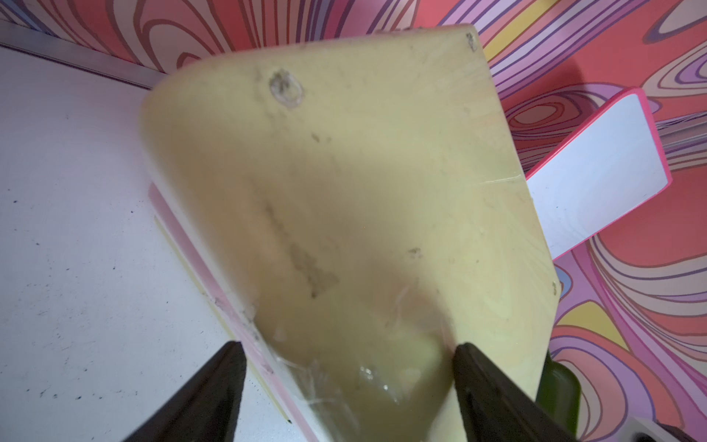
### What's the distance between the surface at (213, 14) and the surface at (556, 380)? Give it in cm. Digits only.
43.7

### Please tell me whether the surface at (213, 14) or the surface at (474, 335) is farther from the camera.
surface at (213, 14)

### How far into the scene is the surface at (383, 119), counting from the camera? Give it in cm. Digits only.
9.1

### Which is further into the scene, the surface at (556, 380) or the surface at (562, 231)?
surface at (562, 231)

### Estimate the distance that separates the surface at (474, 335) and the surface at (562, 231). Give it in cm. Digits only.
47.4

